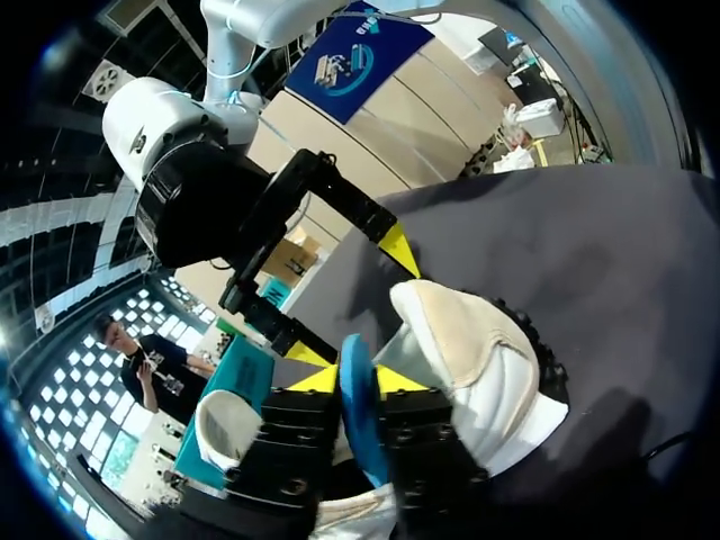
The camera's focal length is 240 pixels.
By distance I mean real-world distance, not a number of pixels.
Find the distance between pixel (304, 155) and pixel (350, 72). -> 1.80 m
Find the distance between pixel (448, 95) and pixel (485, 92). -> 0.50 m
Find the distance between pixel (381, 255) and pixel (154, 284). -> 7.19 m
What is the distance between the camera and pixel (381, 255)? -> 0.49 m
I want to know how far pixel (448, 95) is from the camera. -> 1.73 m
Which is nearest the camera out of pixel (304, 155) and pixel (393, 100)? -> pixel (304, 155)
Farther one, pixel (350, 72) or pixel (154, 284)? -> pixel (154, 284)
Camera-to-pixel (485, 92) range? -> 1.71 m
